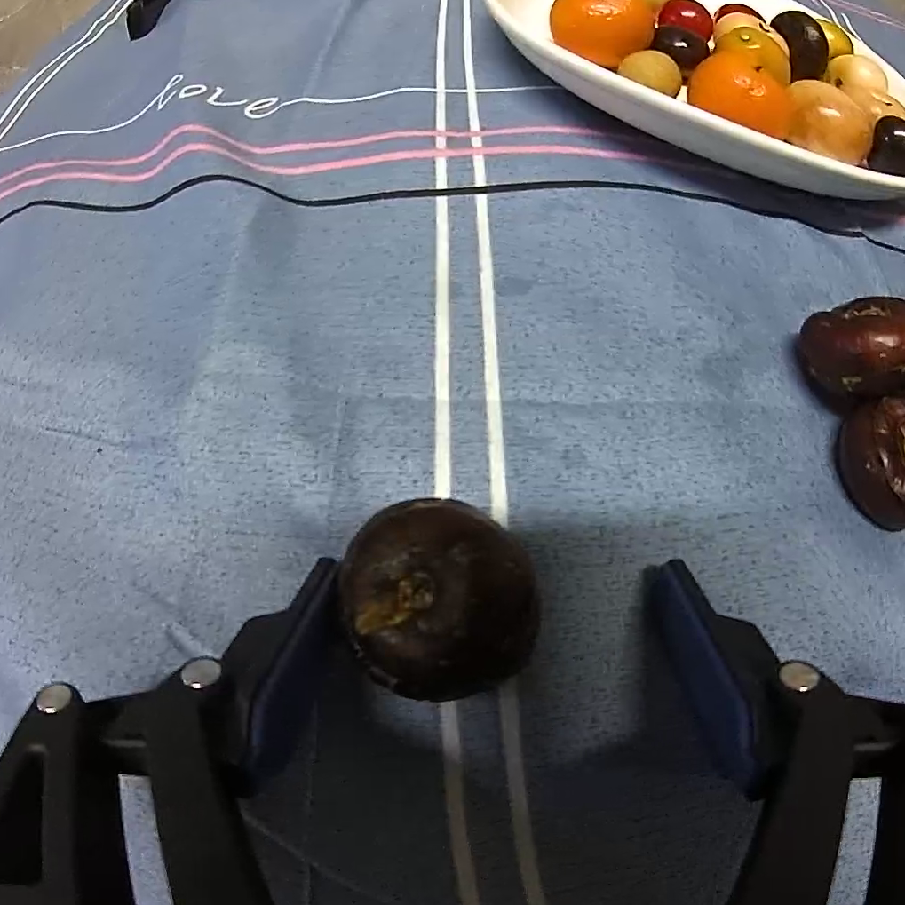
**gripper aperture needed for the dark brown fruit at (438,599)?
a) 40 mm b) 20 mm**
a

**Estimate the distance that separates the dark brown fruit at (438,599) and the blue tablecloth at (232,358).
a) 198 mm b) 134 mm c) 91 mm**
c

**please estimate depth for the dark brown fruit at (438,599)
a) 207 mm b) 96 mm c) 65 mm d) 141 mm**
b

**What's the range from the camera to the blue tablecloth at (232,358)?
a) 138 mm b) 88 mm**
a

